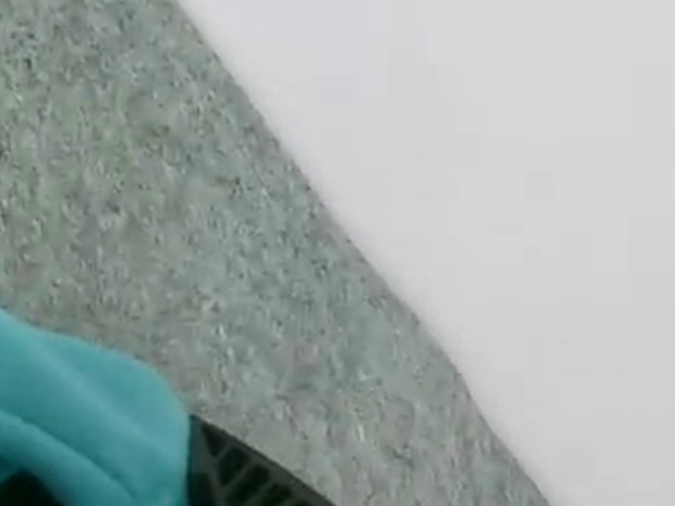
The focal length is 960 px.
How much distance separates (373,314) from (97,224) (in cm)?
9.3

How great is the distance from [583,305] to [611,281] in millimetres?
11

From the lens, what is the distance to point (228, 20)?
25.0cm

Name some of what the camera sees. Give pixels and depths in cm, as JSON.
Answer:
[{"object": "white wall", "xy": [562, 80], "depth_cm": 23.3}]

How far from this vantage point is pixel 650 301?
0.854 ft

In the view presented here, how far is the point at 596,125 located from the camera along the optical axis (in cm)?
23.7

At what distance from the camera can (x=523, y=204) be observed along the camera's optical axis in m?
0.256

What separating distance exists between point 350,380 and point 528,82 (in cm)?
8.7

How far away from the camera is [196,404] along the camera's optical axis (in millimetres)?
214

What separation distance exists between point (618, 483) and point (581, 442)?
18 mm

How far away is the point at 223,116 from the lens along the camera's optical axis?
248 millimetres

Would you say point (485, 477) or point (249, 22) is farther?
point (485, 477)

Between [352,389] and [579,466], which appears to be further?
[579,466]

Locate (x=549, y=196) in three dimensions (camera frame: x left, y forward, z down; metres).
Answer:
(-0.053, 0.253, -0.014)

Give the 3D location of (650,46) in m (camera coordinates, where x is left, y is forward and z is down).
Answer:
(-0.068, 0.221, -0.045)

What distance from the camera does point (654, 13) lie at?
0.711 feet

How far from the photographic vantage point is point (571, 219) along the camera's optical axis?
0.834ft

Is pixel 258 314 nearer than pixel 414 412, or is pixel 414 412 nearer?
pixel 258 314
